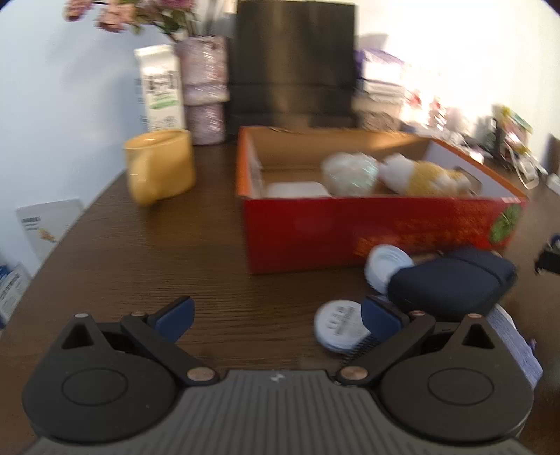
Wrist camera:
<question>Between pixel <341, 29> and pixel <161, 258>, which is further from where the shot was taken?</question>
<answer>pixel <341, 29></answer>
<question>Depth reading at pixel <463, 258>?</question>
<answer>16.9 cm</answer>
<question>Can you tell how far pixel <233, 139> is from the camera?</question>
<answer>53.7 cm</answer>
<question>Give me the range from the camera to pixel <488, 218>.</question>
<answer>20.5 cm</answer>
